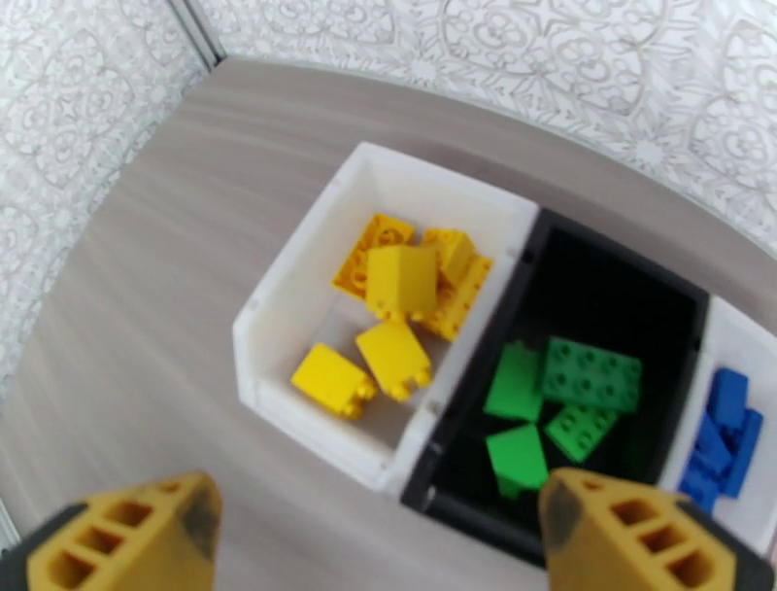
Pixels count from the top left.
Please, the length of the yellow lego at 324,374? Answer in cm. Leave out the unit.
4.5
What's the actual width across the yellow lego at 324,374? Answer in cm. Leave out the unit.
3.2
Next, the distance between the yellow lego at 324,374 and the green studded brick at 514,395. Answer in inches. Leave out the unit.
4.5
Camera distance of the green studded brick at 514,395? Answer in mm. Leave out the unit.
220
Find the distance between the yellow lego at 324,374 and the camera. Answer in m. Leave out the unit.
0.246
